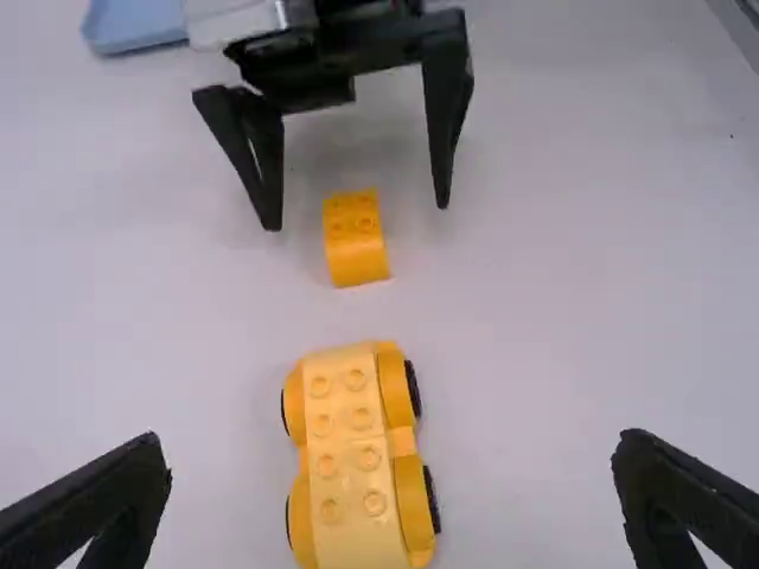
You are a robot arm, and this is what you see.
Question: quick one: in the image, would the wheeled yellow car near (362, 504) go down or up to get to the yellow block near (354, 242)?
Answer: Up.

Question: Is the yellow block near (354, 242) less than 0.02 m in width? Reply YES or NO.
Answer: NO.

